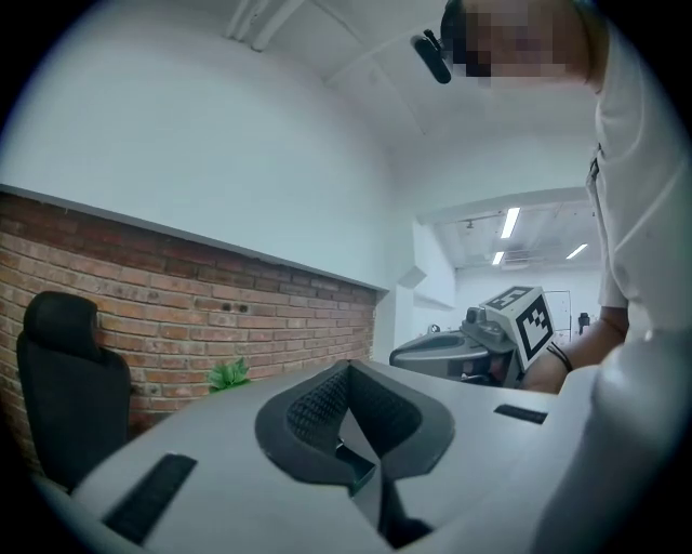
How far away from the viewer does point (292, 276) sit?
2.763ft

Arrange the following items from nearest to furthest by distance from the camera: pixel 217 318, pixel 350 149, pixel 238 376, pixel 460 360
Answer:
pixel 460 360 → pixel 238 376 → pixel 217 318 → pixel 350 149

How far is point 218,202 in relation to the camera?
46.9 cm

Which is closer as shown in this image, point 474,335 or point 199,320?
point 474,335

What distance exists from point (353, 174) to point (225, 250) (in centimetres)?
100.4

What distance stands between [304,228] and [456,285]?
252.69 inches

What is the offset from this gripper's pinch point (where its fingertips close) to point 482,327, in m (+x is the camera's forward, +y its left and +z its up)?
(0.046, -0.155, -0.006)

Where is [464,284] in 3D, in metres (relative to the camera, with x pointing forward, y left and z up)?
(5.270, -4.393, -0.244)

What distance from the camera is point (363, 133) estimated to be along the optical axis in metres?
1.328

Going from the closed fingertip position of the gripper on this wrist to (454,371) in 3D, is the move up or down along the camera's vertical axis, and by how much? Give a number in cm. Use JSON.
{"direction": "down", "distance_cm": 4.1}

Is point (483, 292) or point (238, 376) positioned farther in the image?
point (483, 292)

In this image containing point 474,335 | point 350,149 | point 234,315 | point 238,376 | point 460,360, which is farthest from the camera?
point 350,149

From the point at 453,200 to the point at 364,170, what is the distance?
82.8 cm

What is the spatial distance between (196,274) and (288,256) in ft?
1.262

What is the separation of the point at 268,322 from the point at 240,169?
0.689 m

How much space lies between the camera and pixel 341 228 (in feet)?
3.143

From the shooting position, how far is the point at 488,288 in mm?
4716

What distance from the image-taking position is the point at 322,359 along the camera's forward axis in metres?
0.943

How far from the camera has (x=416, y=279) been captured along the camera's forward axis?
1506mm

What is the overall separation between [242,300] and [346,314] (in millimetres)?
694

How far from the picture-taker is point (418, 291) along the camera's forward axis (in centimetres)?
212.2

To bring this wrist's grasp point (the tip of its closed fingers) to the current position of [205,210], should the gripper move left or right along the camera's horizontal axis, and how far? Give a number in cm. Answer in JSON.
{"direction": "left", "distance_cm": 49.0}

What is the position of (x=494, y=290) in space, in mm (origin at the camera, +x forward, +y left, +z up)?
(4569, -5248, -462)

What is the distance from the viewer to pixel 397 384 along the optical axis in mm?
73

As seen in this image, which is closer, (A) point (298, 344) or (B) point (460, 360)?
(B) point (460, 360)

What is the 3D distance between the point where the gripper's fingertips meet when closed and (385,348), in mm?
1346

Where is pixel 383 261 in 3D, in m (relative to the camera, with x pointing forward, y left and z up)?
(1.318, -0.308, 0.133)
